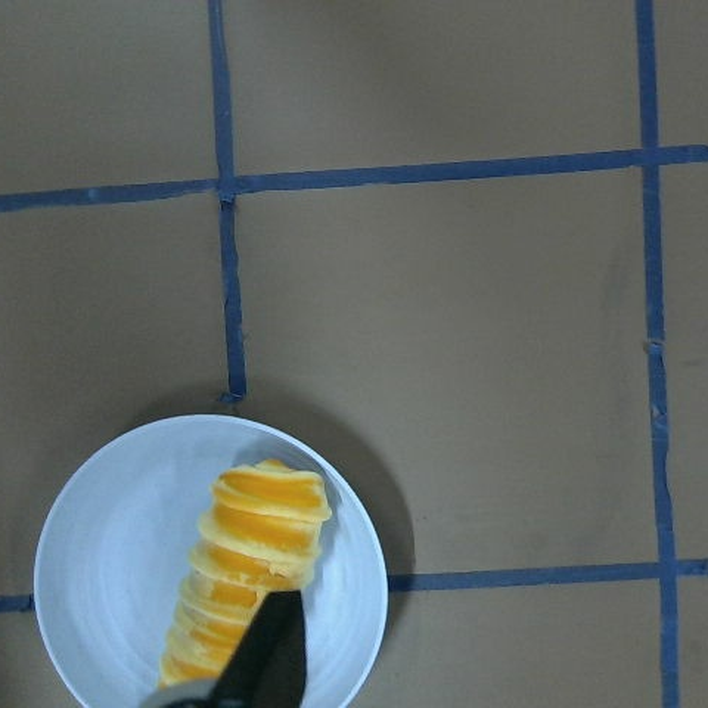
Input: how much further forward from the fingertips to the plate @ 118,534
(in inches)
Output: Around 9.4 inches.
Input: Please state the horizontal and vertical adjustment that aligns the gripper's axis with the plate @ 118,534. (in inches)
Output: Left 8.4 inches, down 3.0 inches.
